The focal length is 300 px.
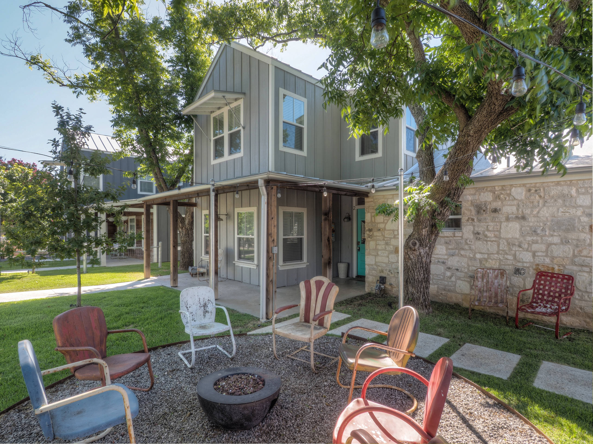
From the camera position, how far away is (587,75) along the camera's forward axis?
3.98m

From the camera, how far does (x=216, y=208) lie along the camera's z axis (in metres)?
6.95

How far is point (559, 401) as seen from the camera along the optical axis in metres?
2.96

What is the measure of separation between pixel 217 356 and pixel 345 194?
4519 mm

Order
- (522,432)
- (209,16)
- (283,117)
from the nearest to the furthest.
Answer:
(522,432), (283,117), (209,16)

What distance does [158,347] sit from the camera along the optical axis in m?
4.21

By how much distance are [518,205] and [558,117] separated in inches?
91.9

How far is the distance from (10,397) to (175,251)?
536 cm

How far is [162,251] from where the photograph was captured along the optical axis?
14656mm

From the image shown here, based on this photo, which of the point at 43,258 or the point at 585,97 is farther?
the point at 43,258

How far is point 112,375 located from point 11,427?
884 mm

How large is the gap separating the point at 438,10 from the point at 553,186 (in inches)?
183

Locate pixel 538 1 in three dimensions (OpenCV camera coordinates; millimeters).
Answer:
(2917, -2661, 3664)

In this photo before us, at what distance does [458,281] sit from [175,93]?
409 inches

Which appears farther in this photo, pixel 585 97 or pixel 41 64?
pixel 41 64

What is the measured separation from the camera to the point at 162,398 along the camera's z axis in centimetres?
301

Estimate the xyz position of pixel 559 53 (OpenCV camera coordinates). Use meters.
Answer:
(2.59, -1.67, 3.00)

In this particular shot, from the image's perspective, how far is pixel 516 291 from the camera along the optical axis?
5613mm

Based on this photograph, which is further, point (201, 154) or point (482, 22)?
point (201, 154)

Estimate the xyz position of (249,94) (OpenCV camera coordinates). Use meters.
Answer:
(-1.17, -3.21, 7.62)

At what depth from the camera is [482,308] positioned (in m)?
6.05

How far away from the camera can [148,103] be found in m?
10.0

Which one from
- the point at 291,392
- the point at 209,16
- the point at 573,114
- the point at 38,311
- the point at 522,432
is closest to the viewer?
the point at 522,432
